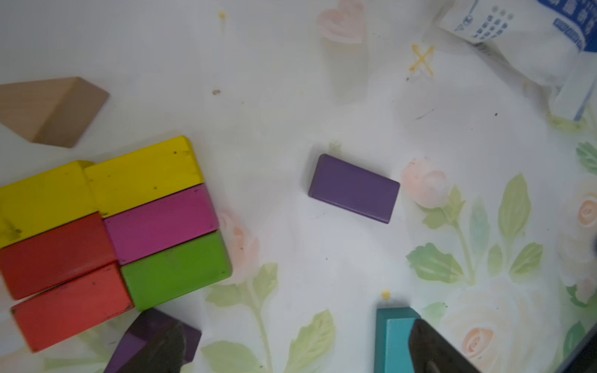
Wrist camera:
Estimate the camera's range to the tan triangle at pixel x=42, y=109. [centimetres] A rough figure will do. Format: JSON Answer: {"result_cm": 13}
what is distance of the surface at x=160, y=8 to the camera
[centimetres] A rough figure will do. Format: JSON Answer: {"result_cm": 17}
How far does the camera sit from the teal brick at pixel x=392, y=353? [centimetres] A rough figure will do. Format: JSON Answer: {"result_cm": 18}
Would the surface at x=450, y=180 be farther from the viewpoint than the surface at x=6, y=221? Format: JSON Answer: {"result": true}
